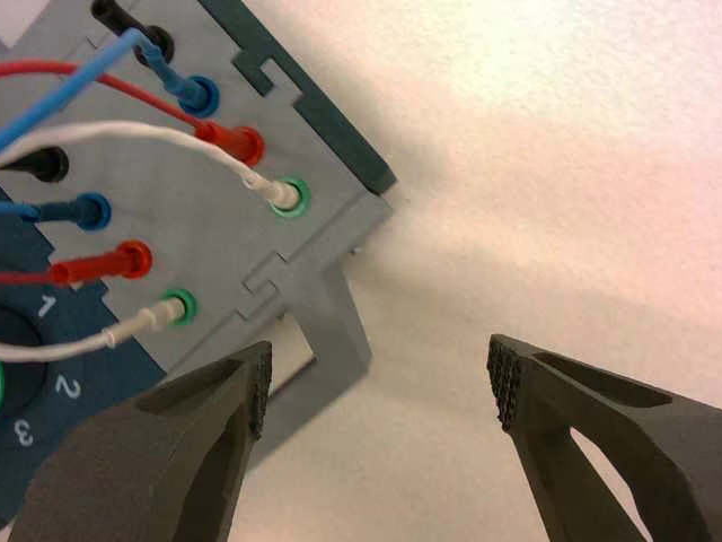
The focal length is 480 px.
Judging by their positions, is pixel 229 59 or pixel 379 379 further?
pixel 379 379

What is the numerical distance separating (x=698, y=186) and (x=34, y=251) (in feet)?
0.88

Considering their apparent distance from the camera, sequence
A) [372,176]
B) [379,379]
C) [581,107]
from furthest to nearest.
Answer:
[379,379] → [581,107] → [372,176]

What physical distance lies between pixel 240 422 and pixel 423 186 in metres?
0.14

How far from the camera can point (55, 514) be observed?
6.8 cm

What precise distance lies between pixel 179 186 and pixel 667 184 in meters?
0.20

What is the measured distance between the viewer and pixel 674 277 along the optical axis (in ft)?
0.68

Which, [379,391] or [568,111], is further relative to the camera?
[379,391]

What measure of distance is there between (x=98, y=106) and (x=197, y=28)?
0.148ft

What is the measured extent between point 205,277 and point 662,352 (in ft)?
0.64

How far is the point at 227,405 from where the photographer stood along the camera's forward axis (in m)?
0.10

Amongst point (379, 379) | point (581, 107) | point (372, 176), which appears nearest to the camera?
point (372, 176)

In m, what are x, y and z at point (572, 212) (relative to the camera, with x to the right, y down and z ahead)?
(0.091, -0.025, 0.208)

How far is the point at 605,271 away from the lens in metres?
0.21

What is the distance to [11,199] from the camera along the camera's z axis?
0.575 feet

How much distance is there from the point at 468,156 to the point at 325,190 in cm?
8.1

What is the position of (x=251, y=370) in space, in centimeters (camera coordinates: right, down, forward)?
(-2.8, 2.5, 12.0)

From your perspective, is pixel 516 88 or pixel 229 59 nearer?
pixel 229 59

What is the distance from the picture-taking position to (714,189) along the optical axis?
0.20 meters

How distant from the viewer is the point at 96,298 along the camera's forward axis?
176 mm

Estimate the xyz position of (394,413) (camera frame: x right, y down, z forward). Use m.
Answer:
(0.016, 0.069, 0.232)

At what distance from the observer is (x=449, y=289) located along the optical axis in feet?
0.72

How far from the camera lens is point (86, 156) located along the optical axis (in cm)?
17.0
